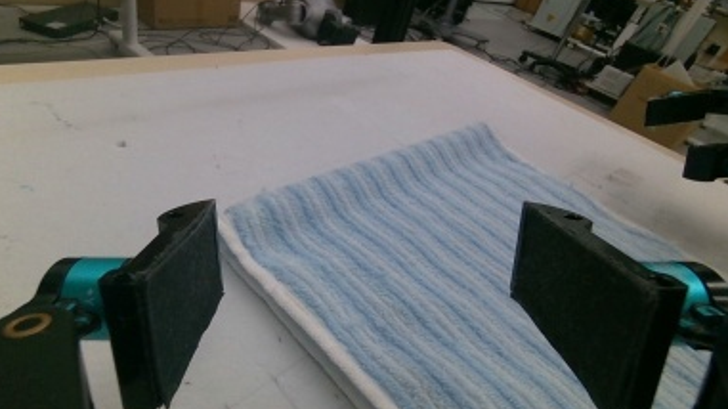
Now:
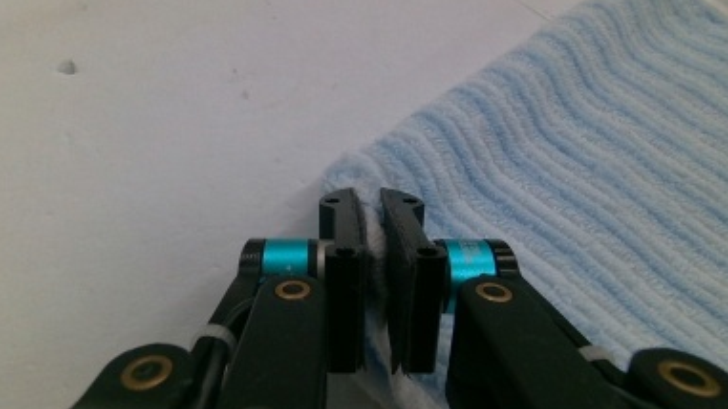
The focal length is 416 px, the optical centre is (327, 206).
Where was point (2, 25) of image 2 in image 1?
[89, 121]
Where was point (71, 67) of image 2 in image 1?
[123, 144]
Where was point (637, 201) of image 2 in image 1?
[436, 237]
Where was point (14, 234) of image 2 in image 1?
[84, 210]
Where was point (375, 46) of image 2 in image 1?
[299, 153]
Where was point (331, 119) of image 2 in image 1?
[265, 183]
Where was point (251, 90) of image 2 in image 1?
[222, 165]
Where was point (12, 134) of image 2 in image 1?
[88, 169]
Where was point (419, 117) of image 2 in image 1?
[311, 182]
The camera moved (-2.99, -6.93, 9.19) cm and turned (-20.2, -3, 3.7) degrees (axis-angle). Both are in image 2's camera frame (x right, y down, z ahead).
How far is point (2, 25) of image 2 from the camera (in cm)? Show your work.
Same point in image 1: (89, 121)
Lens distortion: small
Without the rotation = (89, 121) rotated by (20.2, 3, -3.7) degrees = (76, -28)
Shift in x = 76 - 2 = 74 px
Pixels from centre = 76 - 327 = -251 px
Depth = (focal length · move right - pixels from centre · move ahead) / shift = (416 · (-2.99) - (-251) · 9.19) / 74 = (-1243.84 - (-2306.69)) / 74 = 1062.85 / 74 = 14.4 cm
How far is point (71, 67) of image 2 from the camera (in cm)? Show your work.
Same point in image 1: (123, 144)
Lens distortion: small
Without the rotation = (123, 144) rotated by (20.2, 3, -3.7) degrees = (118, -3)
Shift in y = -3 - 67 = -70 px
Pixels from centre = -3 - 206 = -209 px
Depth = (focal length · move down - pixels from centre · move ahead) / shift = (416 · (-6.93) - (-209) · 9.19) / (-70) = (-2882.88 - (-1920.71)) / (-70) = -962.17 / (-70) = 13.7 cm
